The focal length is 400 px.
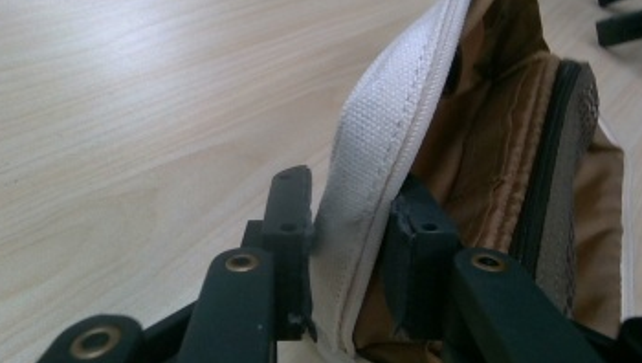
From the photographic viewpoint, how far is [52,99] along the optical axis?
199mm

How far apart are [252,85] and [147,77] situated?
6.0 cm

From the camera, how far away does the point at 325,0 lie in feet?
1.026

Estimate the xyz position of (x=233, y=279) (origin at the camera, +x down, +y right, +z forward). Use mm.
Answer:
(16, -15, 67)

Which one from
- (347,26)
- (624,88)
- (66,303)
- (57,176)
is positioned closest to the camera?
(66,303)

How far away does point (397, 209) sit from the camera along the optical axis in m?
0.085

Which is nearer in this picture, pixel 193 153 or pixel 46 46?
pixel 193 153

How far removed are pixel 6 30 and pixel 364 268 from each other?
258 millimetres

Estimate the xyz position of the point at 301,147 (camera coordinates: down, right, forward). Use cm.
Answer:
(-1.8, -1.1, 21.5)

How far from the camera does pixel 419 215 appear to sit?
8.1cm

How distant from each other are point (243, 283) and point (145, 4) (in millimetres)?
263

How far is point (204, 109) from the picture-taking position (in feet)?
0.709

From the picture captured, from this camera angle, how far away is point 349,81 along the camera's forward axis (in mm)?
256

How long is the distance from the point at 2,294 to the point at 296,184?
12.7 centimetres

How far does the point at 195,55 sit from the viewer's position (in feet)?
0.794

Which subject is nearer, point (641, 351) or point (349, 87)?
point (641, 351)

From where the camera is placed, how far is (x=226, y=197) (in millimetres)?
187

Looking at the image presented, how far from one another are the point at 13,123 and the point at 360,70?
198mm

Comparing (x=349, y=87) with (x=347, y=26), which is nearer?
(x=349, y=87)

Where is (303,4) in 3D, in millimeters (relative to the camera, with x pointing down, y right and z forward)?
(-137, -14, 304)

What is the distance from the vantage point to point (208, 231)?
17.4cm

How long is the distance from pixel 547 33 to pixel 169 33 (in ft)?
1.031

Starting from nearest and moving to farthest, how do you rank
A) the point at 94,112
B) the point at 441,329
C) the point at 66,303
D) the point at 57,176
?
1. the point at 441,329
2. the point at 66,303
3. the point at 57,176
4. the point at 94,112
